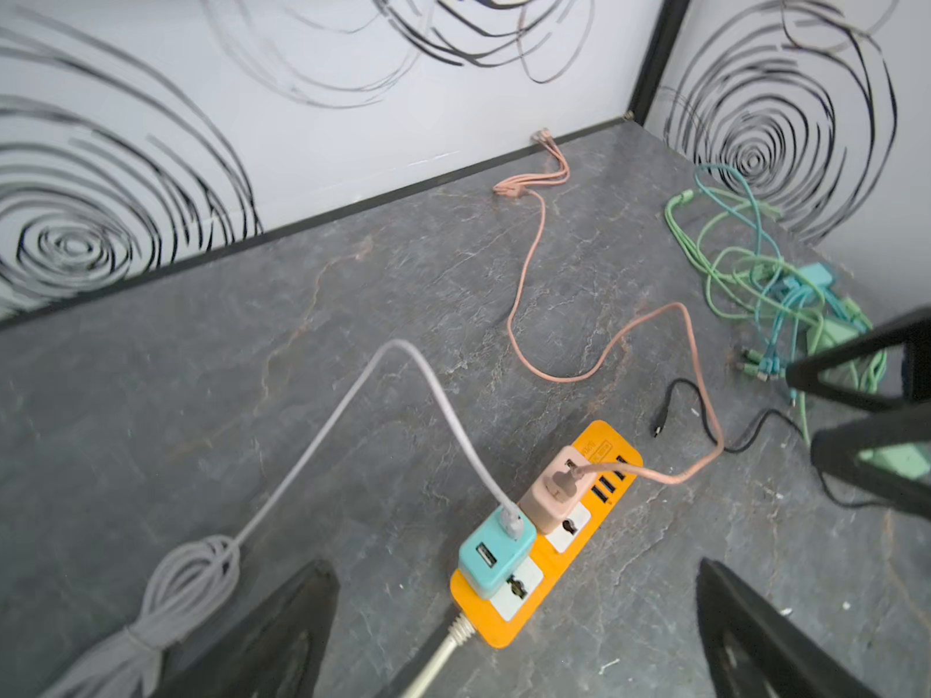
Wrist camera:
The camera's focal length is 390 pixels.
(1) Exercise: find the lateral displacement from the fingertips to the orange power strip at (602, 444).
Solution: Right by 6.9 cm
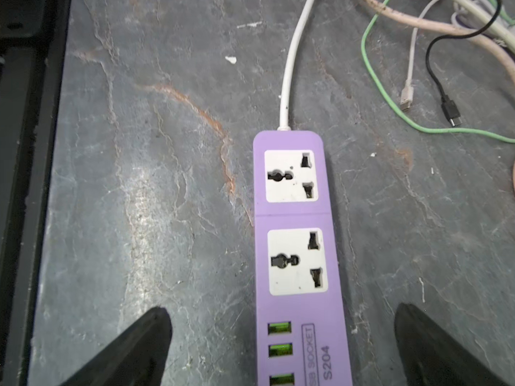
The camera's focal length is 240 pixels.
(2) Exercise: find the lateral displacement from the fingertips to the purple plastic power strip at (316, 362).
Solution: Right by 2.0 cm
